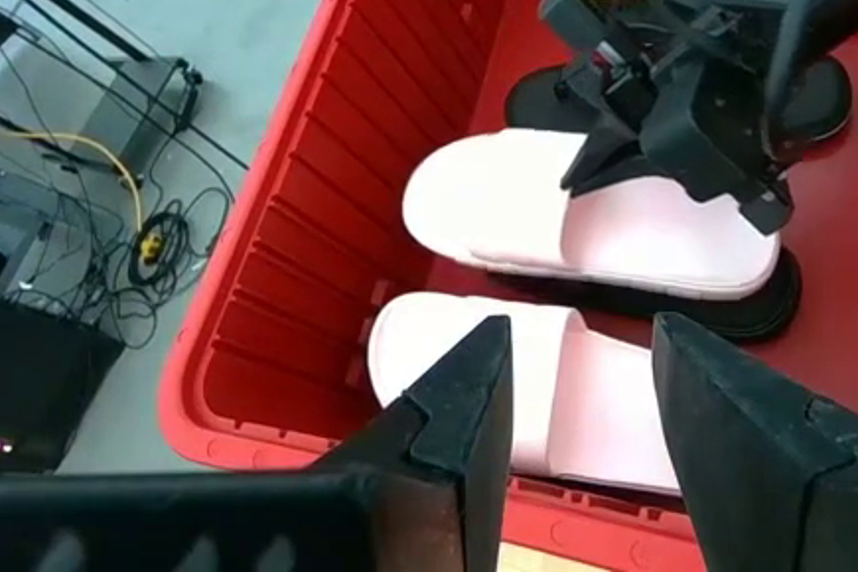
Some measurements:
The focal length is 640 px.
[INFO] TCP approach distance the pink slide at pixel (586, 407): 0.221 meters
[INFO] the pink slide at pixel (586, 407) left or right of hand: right
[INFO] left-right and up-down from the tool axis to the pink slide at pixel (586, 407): right: 0.026 meters, then down: 0.176 meters
